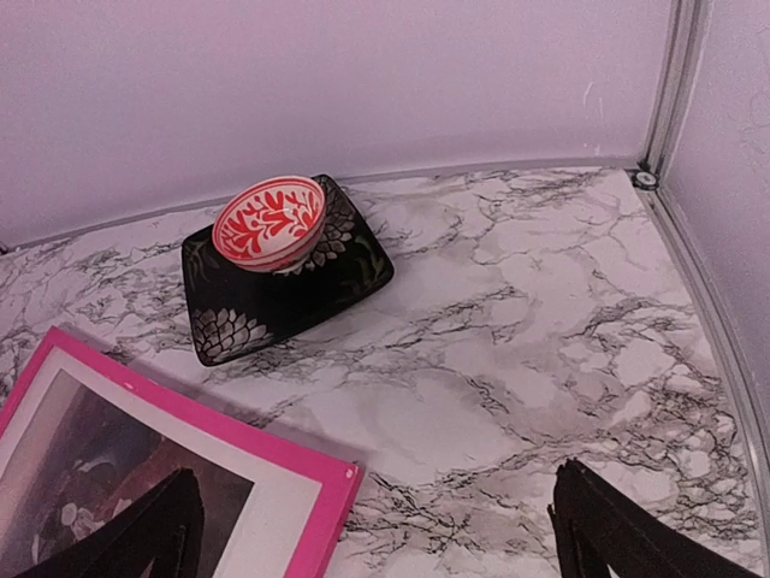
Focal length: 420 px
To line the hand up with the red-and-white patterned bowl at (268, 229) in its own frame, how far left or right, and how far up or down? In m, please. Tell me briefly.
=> It's 0.111 meters left and 0.044 meters down.
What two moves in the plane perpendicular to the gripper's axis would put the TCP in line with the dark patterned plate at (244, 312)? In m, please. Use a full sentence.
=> It's 0.124 meters left and 0.102 meters down in the gripper's frame.
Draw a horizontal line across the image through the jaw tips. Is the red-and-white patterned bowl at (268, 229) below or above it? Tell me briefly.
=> In the image, the red-and-white patterned bowl at (268, 229) is above the jaw tips.
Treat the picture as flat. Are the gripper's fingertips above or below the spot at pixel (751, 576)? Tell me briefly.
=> The gripper's fingertips appear above the spot at pixel (751, 576) in the picture.
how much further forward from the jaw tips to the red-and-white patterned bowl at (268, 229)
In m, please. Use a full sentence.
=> Ignoring sideways offset, the red-and-white patterned bowl at (268, 229) is ahead of the fingertips along the gripper's axis by 0.346 meters.
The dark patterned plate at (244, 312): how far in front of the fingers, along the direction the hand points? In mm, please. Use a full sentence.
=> The fingertips would come level with the dark patterned plate at (244, 312) after a forward move of 272 millimeters.
